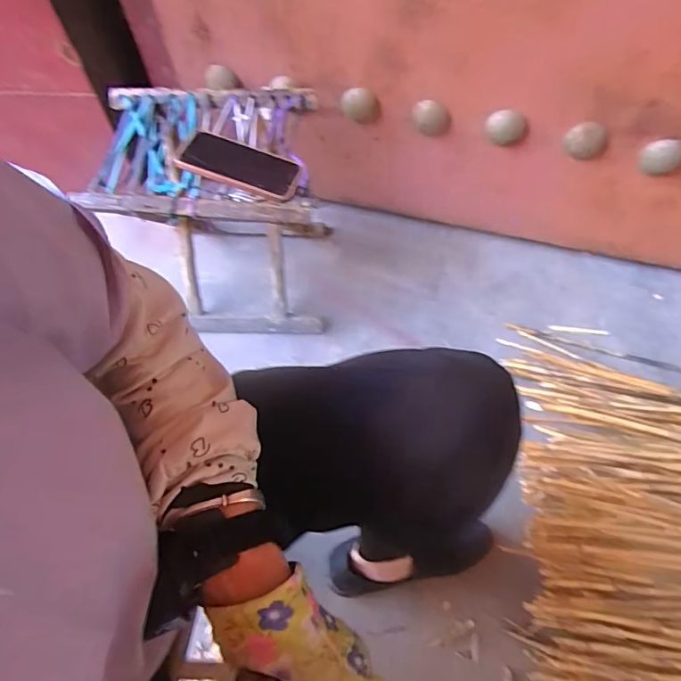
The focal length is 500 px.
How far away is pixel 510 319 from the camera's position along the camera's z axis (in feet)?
3.025

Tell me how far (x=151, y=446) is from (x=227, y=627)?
11.5 cm

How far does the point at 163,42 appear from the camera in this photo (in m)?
0.832

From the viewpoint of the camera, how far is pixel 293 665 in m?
0.282

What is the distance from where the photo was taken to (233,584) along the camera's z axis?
299 millimetres

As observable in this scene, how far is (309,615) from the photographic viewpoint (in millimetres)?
287

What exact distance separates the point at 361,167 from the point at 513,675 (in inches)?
32.56

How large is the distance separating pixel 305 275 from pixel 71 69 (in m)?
0.512

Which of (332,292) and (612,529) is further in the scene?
(332,292)

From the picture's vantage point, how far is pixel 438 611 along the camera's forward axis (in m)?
0.743

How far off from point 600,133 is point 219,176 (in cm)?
56.3

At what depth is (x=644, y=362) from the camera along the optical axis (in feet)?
2.940

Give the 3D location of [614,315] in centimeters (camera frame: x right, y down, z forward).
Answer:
(51.6, -4.6, 94.6)

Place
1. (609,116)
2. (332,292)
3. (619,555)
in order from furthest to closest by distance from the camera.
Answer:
(332,292) > (609,116) > (619,555)

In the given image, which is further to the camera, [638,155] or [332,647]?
[638,155]

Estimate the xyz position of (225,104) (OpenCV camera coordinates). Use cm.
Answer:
(-17.5, -35.8, 76.3)

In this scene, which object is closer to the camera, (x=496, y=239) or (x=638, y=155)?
(x=638, y=155)

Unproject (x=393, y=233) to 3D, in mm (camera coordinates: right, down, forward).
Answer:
(110, -221, 1043)

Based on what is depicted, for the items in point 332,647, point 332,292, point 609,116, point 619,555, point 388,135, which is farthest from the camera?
point 332,292

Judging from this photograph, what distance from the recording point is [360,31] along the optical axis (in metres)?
0.717

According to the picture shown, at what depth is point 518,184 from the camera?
862 mm

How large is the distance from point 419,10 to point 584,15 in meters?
0.206

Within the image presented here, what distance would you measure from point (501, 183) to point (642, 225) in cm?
26.9
